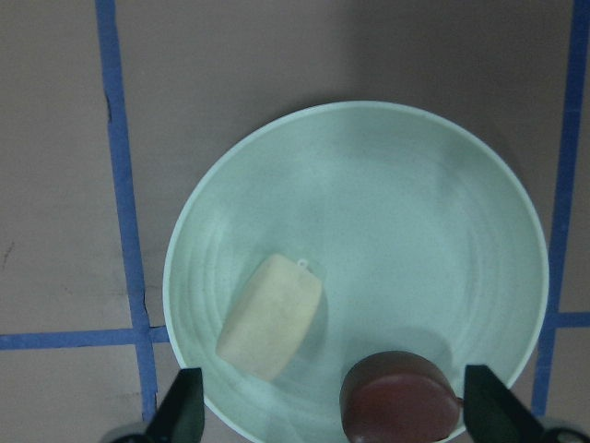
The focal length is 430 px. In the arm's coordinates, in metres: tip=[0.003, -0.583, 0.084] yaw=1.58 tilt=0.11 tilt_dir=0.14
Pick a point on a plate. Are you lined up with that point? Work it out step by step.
Plate: at (415, 225)
Spot straight below the gripper: (319, 306)
Offset right in the picture ≈ 0.054 m
Offset up in the picture ≈ 0.038 m
Picture right, in the arm's axes = (cos(yaw), sin(yaw)) = (cos(1.58), sin(1.58)) = (-0.009, 1.000)
Picture up, in the arm's axes = (-sin(yaw), cos(yaw)) = (-1.000, -0.009)
Move = offset right × picture right + offset up × picture up = 0.054 × (-0.009, 1.000) + 0.038 × (-1.000, -0.009) = (-0.038, 0.054) m
Goal = tip + move = (0.003, -0.583) + (-0.038, 0.054) = (-0.035, -0.529) m
Length of the move = √((-0.038)² + 0.054²) = 0.066 m
Lined up (within 0.02 m)? 0.066 ≥ 0.02, so no
